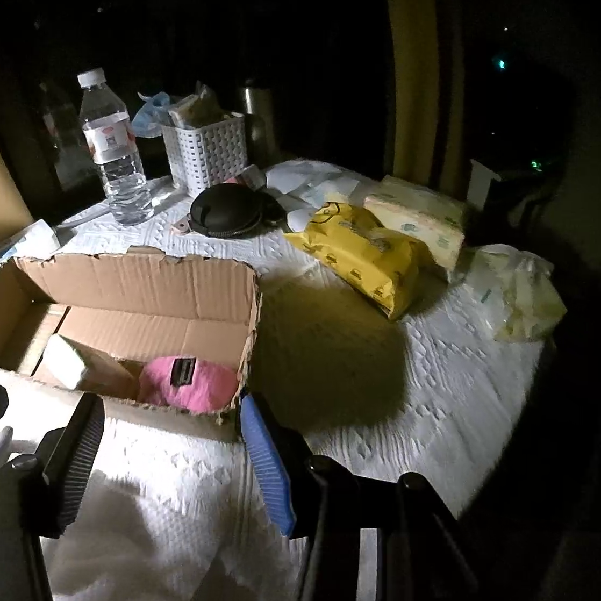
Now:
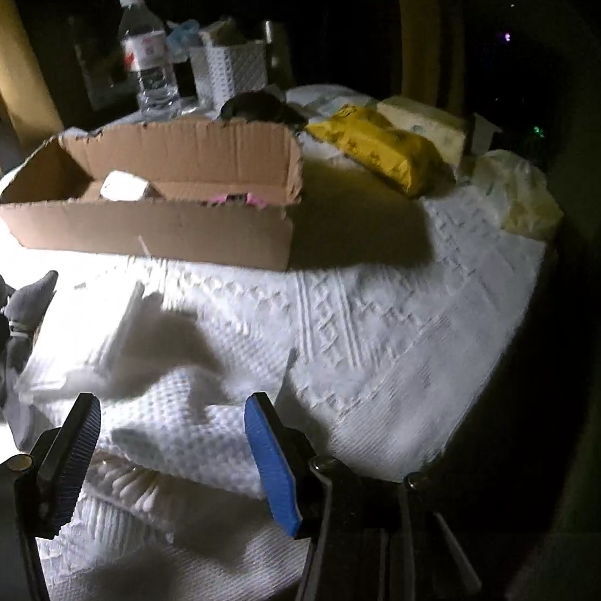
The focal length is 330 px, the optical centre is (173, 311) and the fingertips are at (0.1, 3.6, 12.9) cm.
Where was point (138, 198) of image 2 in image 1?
[74, 385]
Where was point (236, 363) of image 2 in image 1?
[170, 544]
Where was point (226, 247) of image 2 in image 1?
[171, 424]
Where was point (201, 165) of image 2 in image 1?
[158, 300]
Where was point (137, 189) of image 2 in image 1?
[74, 370]
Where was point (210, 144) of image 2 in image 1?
[165, 281]
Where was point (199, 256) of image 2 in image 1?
[146, 423]
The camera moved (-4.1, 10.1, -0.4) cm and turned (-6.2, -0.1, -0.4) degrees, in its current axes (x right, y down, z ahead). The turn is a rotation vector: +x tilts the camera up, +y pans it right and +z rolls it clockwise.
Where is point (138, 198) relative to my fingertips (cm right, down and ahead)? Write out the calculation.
Match in image 1: (74, 385)
Lens distortion: small
With the camera's turn undone = (74, 385) rotated by (6.2, 0.1, 0.4) degrees = (76, 348)
Disparity in y = 348 − 198 = 150 px
Pixels from centre = 348 − 311 = 37 px
Depth = (focal length × move down − pixels from centre × move ahead) ÷ disparity = (330 × 10.1 − 37 × (-0.4)) ÷ 150 = (3333 − (-14.8)) ÷ 150 = 3347.8 ÷ 150 = 22.3 cm
Right of the camera ≈ -2.5 cm
Down from the camera ≈ -8.0 cm
Offset = (right, down, depth) − fingertips = (-2.5, -8.0, 22.3) − (0.1, 3.6, 12.9) = (-2.6, -11.6, 9.4) cm
Between the fingers? no
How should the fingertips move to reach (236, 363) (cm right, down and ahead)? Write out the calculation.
Match in image 1: (170, 544)
Lens distortion: too large to triangulate
Depth ≈ 19.8 cm
Right of the camera = (x − centre x) × depth ÷ focal length = (236 − 173) × 19.8 ÷ 330 = 3.8 cm
Down from the camera = (y − centre y) × depth ÷ focal length = (363 − 311) × 19.8 ÷ 330 = 3.1 cm
Offset = (right, down, depth) − fingertips = (3.8, 3.1, 19.8) − (0.1, 3.6, 12.9) = (3.7, -0.5, 6.9) cm
Between the fingers? no
